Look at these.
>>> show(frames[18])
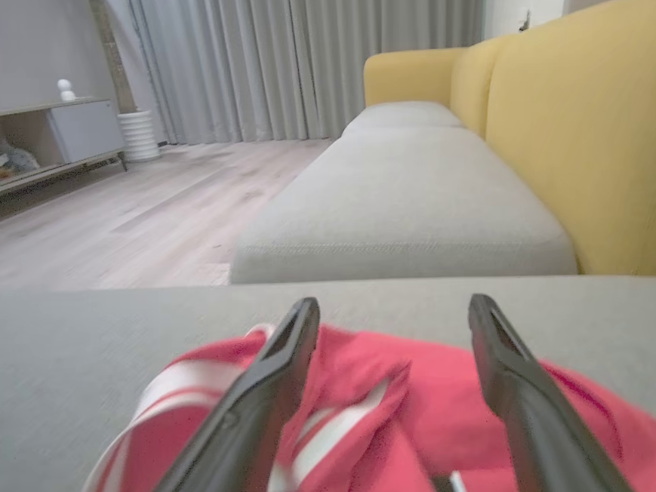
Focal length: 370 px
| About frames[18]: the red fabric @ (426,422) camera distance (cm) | 17 |
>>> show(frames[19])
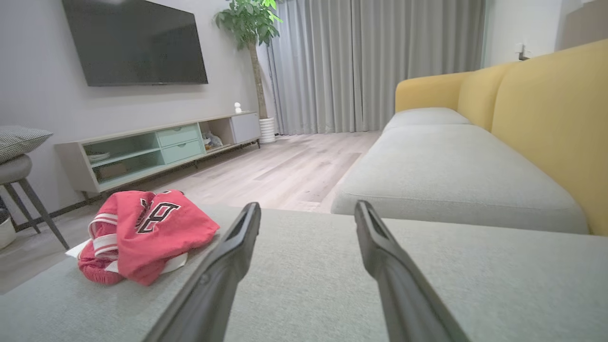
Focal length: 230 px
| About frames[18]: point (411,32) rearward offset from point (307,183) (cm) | 228 |
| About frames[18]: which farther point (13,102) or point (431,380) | point (13,102) |
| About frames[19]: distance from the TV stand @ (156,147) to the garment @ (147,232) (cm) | 197 |
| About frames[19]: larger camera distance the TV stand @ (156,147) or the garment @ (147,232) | TV stand |
